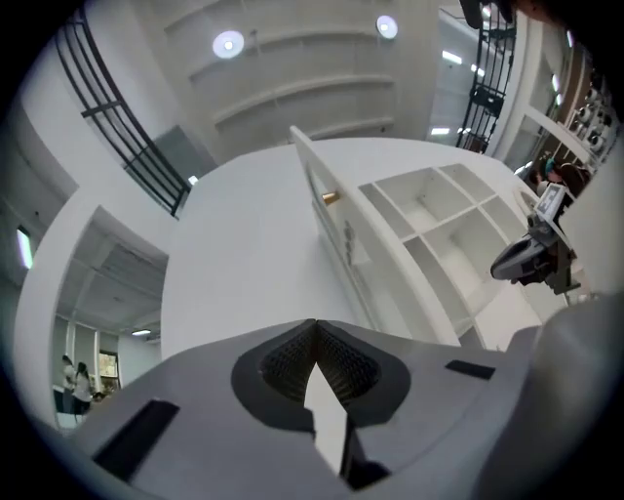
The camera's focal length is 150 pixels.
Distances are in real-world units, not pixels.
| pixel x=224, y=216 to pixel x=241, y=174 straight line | 66.5 centimeters |
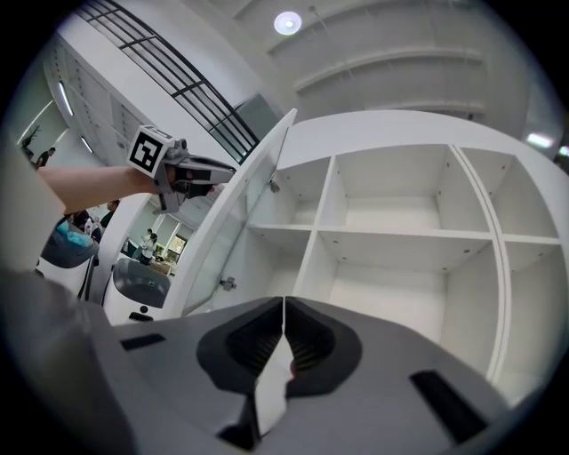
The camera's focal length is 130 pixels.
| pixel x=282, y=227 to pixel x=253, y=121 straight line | 378.5 centimeters |
